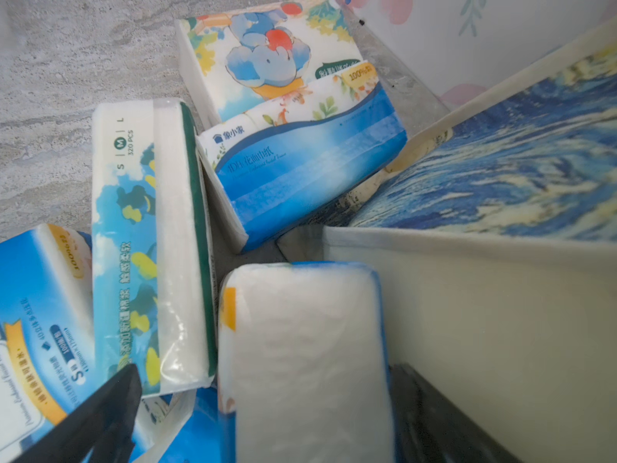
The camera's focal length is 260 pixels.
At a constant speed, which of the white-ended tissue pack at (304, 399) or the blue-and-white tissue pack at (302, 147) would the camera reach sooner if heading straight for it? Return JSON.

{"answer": "the white-ended tissue pack"}

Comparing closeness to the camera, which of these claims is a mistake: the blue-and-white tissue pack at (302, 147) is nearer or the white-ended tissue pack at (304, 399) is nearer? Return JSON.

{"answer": "the blue-and-white tissue pack is nearer"}

